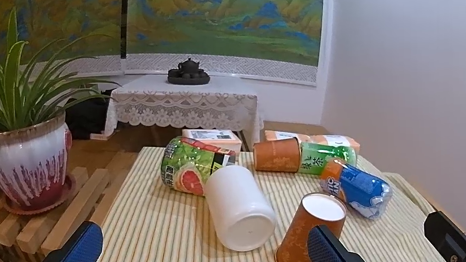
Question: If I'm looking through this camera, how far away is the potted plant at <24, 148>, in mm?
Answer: 283 millimetres

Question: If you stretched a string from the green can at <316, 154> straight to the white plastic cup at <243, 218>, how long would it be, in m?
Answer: 0.278 metres

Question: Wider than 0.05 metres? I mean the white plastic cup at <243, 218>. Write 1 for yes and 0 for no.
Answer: 1

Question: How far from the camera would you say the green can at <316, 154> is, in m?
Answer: 0.463 metres

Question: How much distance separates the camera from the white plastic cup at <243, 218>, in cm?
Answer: 26.0 centimetres

